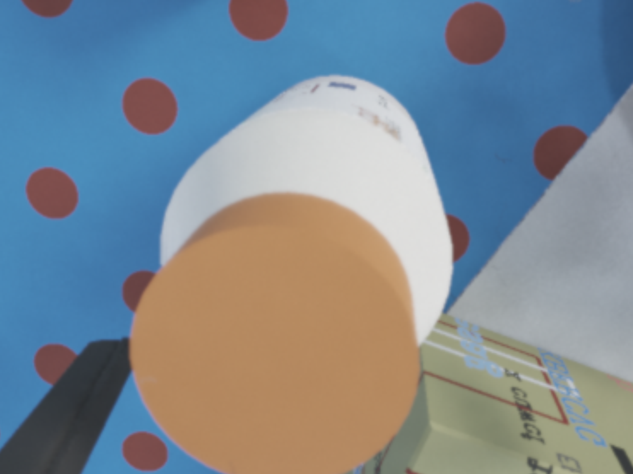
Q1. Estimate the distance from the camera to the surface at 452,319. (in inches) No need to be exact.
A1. 6

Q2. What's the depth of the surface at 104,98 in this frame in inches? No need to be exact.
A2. 6

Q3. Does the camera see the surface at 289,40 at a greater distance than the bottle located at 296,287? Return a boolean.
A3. True

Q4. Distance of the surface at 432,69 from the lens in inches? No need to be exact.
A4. 6

